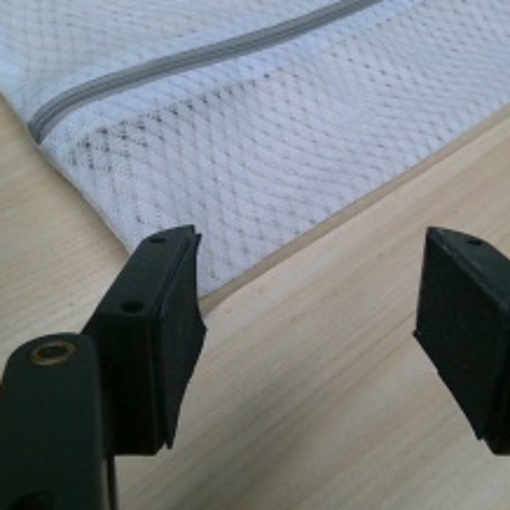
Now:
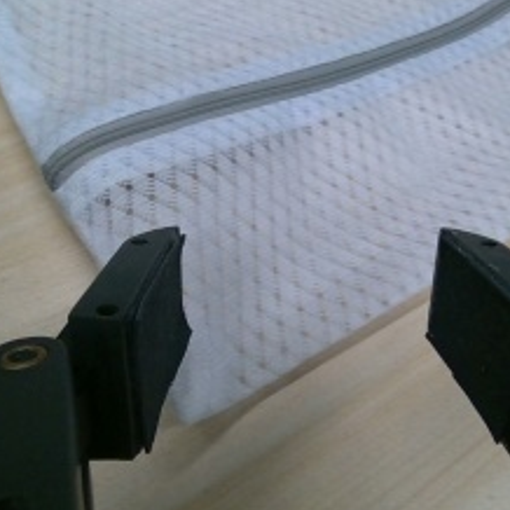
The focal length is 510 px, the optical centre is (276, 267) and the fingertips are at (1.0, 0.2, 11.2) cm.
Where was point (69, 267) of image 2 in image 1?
[60, 205]
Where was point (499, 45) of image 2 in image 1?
[415, 4]
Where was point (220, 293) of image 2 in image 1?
[187, 208]
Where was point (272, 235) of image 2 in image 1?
[228, 165]
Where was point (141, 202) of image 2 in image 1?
[116, 142]
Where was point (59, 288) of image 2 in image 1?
[53, 222]
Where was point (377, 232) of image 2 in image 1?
[318, 159]
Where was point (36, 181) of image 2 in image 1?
[24, 139]
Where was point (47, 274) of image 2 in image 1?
[43, 211]
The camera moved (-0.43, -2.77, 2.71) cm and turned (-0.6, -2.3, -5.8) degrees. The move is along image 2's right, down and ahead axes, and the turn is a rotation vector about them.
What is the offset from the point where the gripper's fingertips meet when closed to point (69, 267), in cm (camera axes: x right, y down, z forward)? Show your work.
Match in image 1: (60, 205)
Lens distortion: small
Without the rotation = (60, 205) rotated by (0.6, 2.3, 5.8) degrees = (91, 180)
Shift in y = 180 - 267 = -87 px
Pixels from centre = 180 - 267 = -87 px
Depth = (focal length · move down - pixels from centre · move ahead) / shift = (510 · (-2.77) - (-87) · 2.71) / (-87) = (-1412.7 - (-235.77)) / (-87) = -1176.93 / (-87) = 13.5 cm
Right of the camera = (x - centre x) · depth / focal length = (69 - 276) · 13.5 / 510 = -5.5 cm
Down from the camera = (y - centre y) · depth / focal length = (267 - 267) · 13.5 / 510 = 0.0 cm
From the fingertips = (right, down, depth) - fingertips = (-5.5, 0.0, 13.5) - (1.0, 0.2, 11.2) = (-6.5, -0.2, 2.3) cm
Between the fingers? no
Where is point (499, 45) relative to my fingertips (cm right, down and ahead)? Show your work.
Match in image 1: (415, 4)
Lens distortion: small
Without the rotation = (415, 4) rotated by (0.6, 2.3, 5.8) degrees = (465, 11)
Shift in x = 465 - 499 = -34 px
Pixels from centre = 465 - 276 = 189 px
Depth = (focal length · move right - pixels from centre · move ahead) / shift = (510 · (-0.43) - 189 · 2.71) / (-34) = (-219.3 - 512.19) / (-34) = -731.49 / (-34) = 21.5 cm
Right of the camera = (x - centre x) · depth / focal length = (499 - 276) · 21.5 / 510 = 9.4 cm
Down from the camera = (y - centre y) · depth / focal length = (45 - 267) · 21.5 / 510 = -9.4 cm
From the fingertips = (right, down, depth) - fingertips = (9.4, -9.4, 21.5) - (1.0, 0.2, 11.2) = (8.4, -9.6, 10.3) cm
Between the fingers? no
